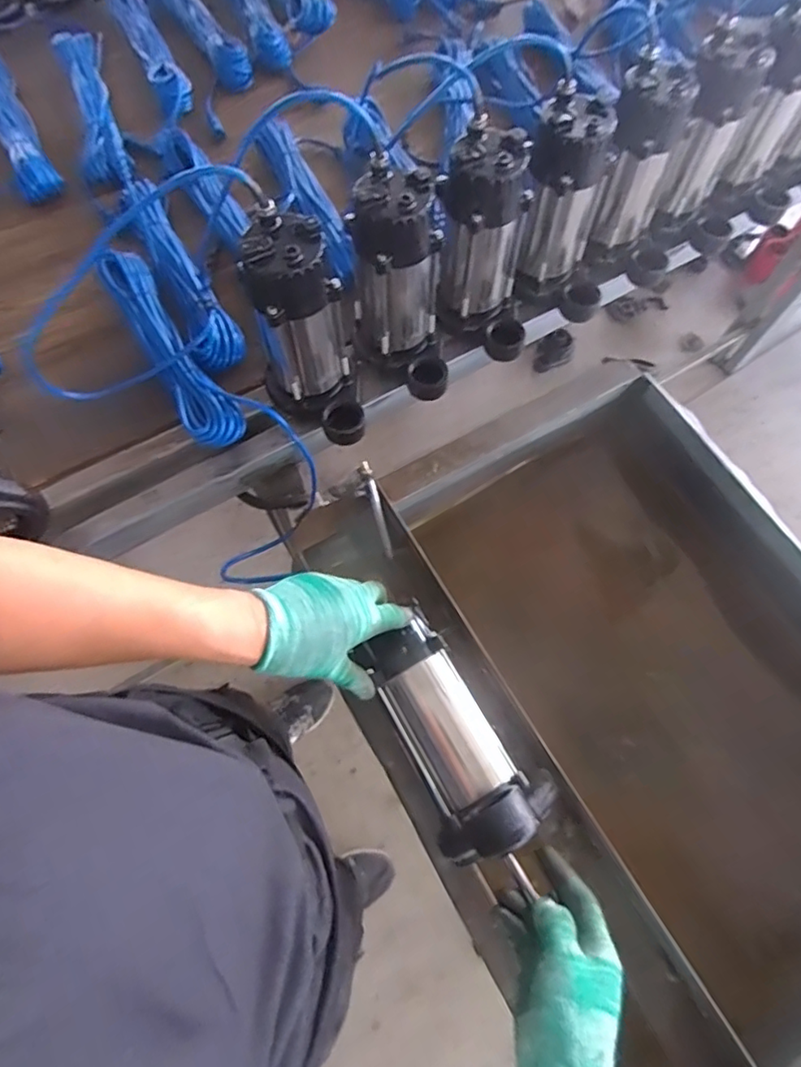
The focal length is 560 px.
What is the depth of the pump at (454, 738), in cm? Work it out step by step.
Endpoints: (354, 661), (537, 893)
Physical span ≈ 27.6 cm
Span in pixels = sqrt((537 - 354)^2 + (893 - 661)^2) = 295 px
Depth = focal length * physical span / span in pixels = 560 * 27.6 / 295 = 52.4 cm
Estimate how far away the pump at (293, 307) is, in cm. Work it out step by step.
Endpoints: (272, 201), (332, 440)
Physical span ≈ 28.8 cm
Span in pixels = sqrt((332 - 272)^2 + (440 - 201)^2) = 246 px
Depth = focal length * physical span / span in pixels = 560 * 28.8 / 246 = 65.6 cm
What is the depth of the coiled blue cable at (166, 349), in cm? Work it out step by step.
Endpoints: (106, 254), (230, 446)
Physical span ≈ 31.1 cm
Span in pixels = sqrt((230 - 106)^2 + (446 - 254)^2) = 229 px
Depth = focal length * physical span / span in pixels = 560 * 31.1 / 229 = 76.1 cm
